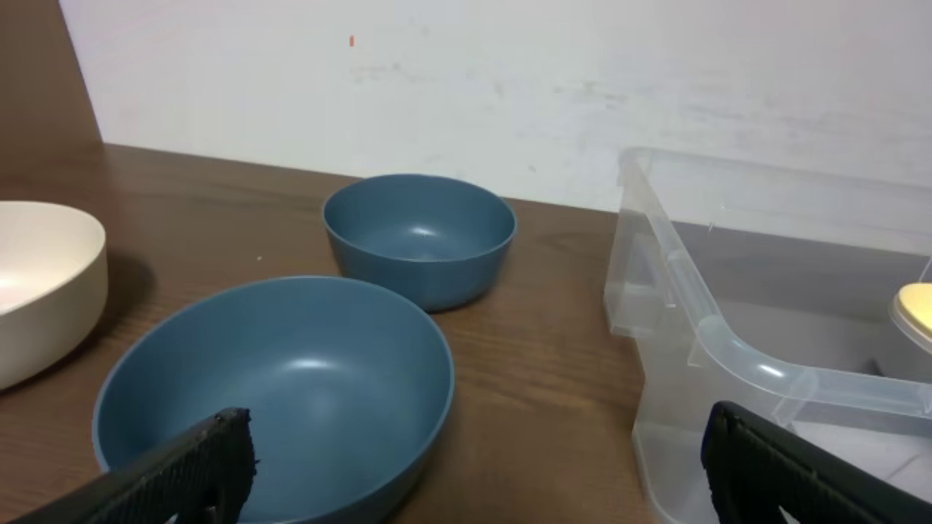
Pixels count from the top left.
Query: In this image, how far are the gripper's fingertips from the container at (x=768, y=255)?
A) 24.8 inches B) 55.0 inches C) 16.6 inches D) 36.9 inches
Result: C
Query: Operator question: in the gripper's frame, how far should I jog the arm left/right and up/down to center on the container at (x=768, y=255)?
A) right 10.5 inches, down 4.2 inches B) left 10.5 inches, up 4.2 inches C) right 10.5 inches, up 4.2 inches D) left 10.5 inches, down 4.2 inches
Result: A
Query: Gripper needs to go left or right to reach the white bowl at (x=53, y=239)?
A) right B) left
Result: B
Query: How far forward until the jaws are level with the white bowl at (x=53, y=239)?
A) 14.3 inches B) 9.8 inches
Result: B
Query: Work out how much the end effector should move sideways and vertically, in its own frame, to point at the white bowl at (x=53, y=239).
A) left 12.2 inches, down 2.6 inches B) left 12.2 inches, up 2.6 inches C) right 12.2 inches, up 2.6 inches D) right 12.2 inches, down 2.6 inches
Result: A
